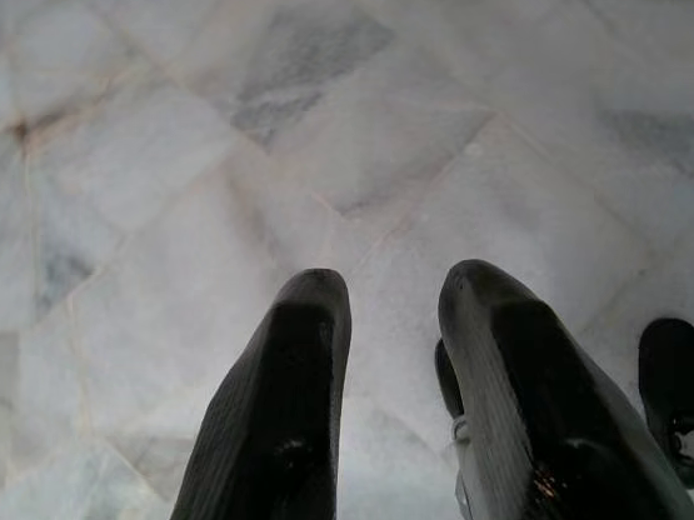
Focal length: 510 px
[request] What's the depth of the point at [180, 4] in this frame, in millimeters?
[reply] 806 millimeters
[request] The point at [119, 359] — depth, in millimeters?
[reply] 753 millimeters
[request] how far away is the point at [193, 215] from the point at [432, 373]
Give it in millimeters.
[reply] 412 millimeters
[request] Which is at a greater distance from the camera, the point at [432, 373] or the point at [159, 93]?
[reply] The point at [159, 93]
[request] how far away is the point at [64, 139] from the camera in this shot
Give it in millimeters.
[reply] 817 millimeters
[request] Based on this photo, what's the distance between the point at [180, 4] and the point at [159, 93], in millimeters?
[reply] 151 millimeters
